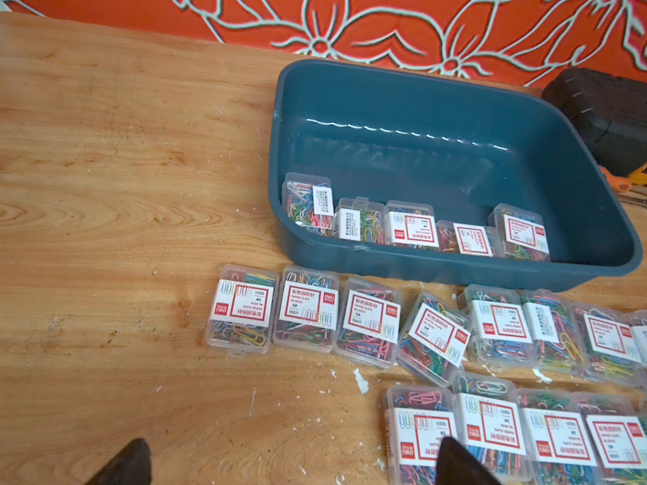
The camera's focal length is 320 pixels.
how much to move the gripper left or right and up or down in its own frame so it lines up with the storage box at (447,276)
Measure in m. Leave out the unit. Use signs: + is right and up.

[0.140, -0.043]

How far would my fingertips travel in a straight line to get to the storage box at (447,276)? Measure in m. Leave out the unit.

0.243

